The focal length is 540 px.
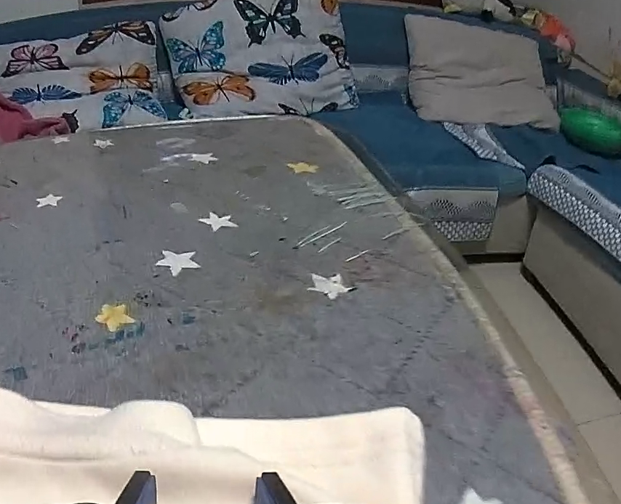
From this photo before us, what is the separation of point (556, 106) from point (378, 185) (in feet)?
6.269

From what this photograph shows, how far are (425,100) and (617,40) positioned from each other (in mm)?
978

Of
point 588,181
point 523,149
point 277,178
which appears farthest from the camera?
point 523,149

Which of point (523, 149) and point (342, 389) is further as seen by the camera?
point (523, 149)

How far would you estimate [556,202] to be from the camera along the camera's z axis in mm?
1394

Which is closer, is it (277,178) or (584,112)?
(277,178)

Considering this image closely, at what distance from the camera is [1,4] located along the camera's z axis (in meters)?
1.584

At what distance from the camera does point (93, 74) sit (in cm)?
156.0

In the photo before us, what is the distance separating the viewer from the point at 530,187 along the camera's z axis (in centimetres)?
149.7

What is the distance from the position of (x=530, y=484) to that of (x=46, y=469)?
0.184 m

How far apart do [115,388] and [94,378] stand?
0.013 metres

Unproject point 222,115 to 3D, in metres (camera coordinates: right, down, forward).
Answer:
(-0.259, -0.431, 1.632)

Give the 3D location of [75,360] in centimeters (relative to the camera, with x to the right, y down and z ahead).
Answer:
(-10.9, 4.9, 23.0)

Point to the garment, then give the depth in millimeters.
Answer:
(57,476), 144 millimeters

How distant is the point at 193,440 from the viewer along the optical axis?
0.177 meters

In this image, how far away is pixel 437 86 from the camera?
187.9 centimetres

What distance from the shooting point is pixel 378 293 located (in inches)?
11.73

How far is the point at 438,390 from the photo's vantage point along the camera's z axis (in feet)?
0.771
